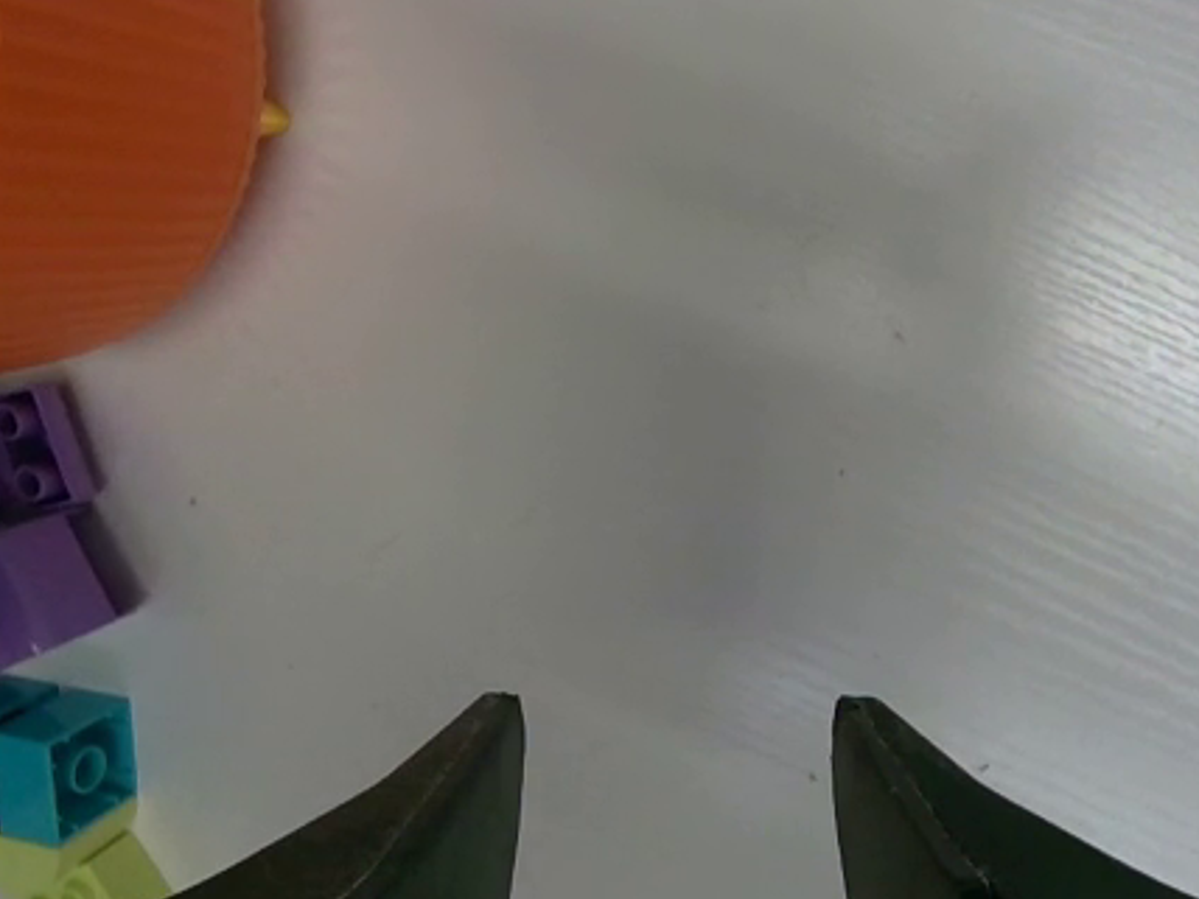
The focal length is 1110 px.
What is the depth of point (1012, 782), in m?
0.259
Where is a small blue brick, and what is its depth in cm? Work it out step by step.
Pixel: (63, 757)
Edge pixels: (56, 696), (70, 836)
Size in the image = √((70 - 56)² + (836 - 696)²) = 141 px
Actual size ≈ 3.9 cm
Distance from the camera = focal length × actual size / size in the image = 1110 × 3.9 / 141 = 30.7 cm
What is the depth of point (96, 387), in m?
0.289
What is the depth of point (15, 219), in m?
0.187
